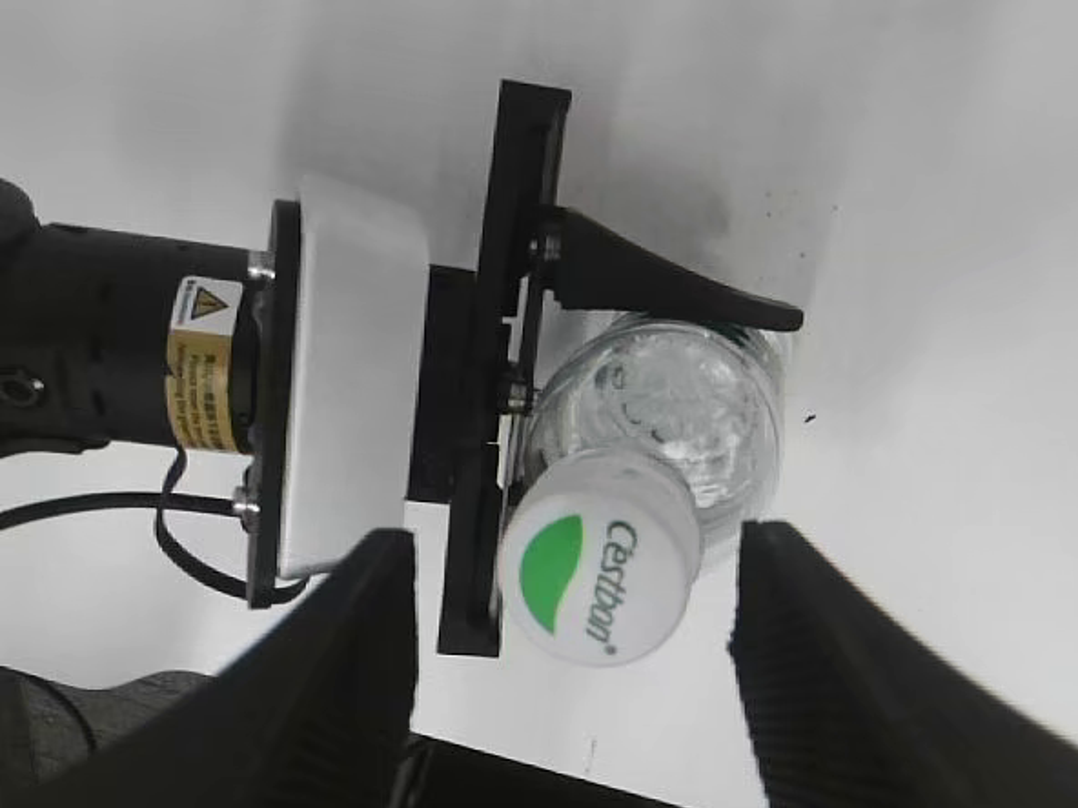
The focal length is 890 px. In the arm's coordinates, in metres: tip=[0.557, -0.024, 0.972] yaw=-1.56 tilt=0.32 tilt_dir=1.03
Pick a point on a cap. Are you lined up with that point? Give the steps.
Cap: at (600, 559)
Going straight down, the gripper lands at: (608, 538)
Offset right in the picture ~ -0.001 m
Offset up in the picture ~ -0.004 m
Picture right, in the arm's axes = (cos(yaw), sin(yaw)) = (cos(-1.56), sin(-1.56)) = (0.011, -1.000)
Picture up, in the arm's axes = (-sin(yaw), cos(yaw)) = (1.000, 0.011)
Move = offset right * picture right + offset up * picture up = -0.001 * (0.011, -1.000) + (-0.004) * (1.000, 0.011) = (-0.004, 0.001) m
New position = tip + move = (0.557, -0.024) + (-0.004, 0.001) = (0.553, -0.023) m
Distance to move = sqrt((-0.004)**2 + 0.001**2) = 0.004 m
Lined up (within 0.02 m)? 0.004 < 0.02, so yes
